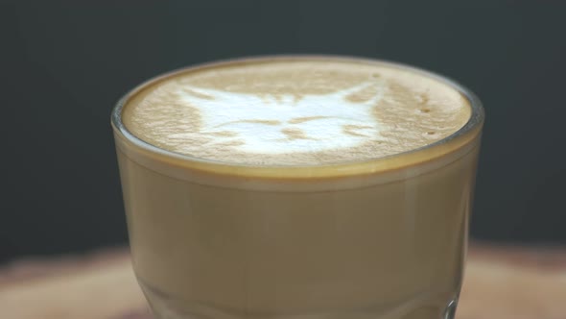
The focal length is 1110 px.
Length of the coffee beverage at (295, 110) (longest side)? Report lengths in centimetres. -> 8.1 cm end to end.
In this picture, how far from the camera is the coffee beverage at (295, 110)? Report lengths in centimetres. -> The depth is 26.1 cm.
